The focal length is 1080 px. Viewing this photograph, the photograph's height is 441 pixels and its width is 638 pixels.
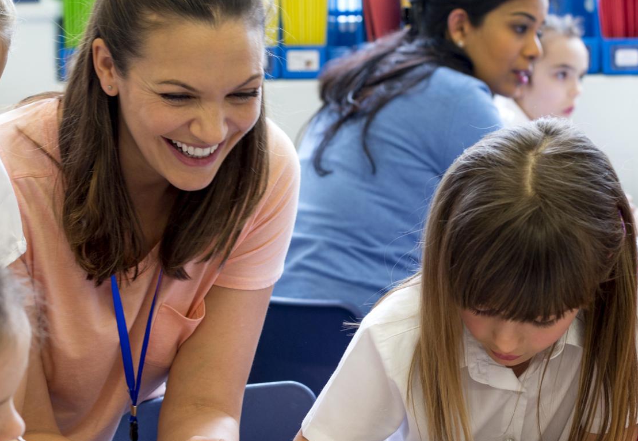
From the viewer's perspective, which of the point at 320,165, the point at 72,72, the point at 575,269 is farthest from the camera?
the point at 320,165

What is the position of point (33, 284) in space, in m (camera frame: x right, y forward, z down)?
(-0.34, 1.28, 0.08)

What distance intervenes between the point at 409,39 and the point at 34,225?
1.34 meters

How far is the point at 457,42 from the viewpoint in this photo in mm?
2449

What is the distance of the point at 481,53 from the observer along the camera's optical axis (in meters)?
2.45

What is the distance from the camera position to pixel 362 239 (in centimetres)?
212

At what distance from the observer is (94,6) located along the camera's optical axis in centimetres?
128

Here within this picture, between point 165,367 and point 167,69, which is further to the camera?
point 165,367

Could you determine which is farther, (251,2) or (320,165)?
(320,165)

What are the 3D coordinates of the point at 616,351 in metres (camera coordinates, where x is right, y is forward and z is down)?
(0.32, 1.18, 0.14)

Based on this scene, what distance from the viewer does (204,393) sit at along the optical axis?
1315 millimetres

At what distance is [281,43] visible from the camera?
3196mm

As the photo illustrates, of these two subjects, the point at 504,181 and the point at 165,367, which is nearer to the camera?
the point at 504,181

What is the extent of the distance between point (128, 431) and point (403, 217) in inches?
33.6

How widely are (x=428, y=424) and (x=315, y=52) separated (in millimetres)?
2211

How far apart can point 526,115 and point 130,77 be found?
179 cm

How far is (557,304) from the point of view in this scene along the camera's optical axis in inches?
42.8

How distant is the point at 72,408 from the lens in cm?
138

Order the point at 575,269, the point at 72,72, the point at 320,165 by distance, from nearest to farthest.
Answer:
the point at 575,269 < the point at 72,72 < the point at 320,165

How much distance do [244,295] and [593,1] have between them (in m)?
2.13

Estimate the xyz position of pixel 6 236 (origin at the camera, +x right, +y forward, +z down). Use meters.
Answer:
(-0.34, 1.17, 0.02)

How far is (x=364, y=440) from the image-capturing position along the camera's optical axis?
1.18 meters

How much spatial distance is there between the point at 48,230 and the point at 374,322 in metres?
0.40
